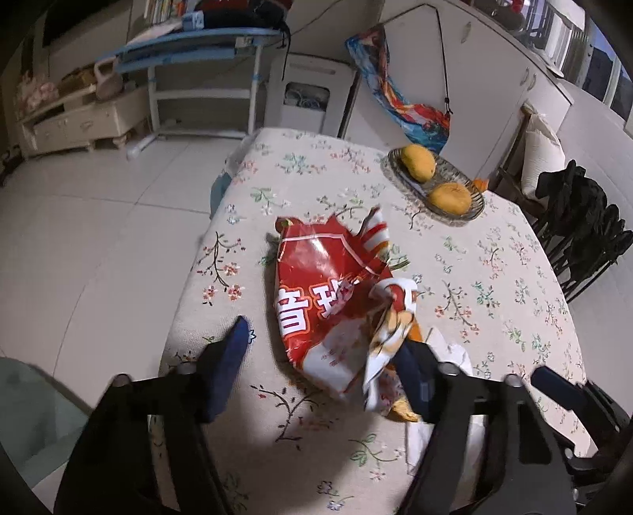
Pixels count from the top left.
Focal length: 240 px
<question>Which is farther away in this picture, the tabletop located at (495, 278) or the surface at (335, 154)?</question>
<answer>The surface at (335, 154).</answer>
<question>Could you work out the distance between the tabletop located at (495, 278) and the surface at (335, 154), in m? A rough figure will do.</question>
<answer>0.24 m.</answer>
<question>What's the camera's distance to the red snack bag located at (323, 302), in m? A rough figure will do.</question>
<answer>0.13 m.</answer>
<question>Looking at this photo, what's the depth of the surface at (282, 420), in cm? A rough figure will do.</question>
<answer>11 cm.</answer>
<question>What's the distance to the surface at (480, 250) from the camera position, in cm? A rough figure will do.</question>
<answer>23 cm.</answer>
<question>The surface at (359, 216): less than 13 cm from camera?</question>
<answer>No.</answer>
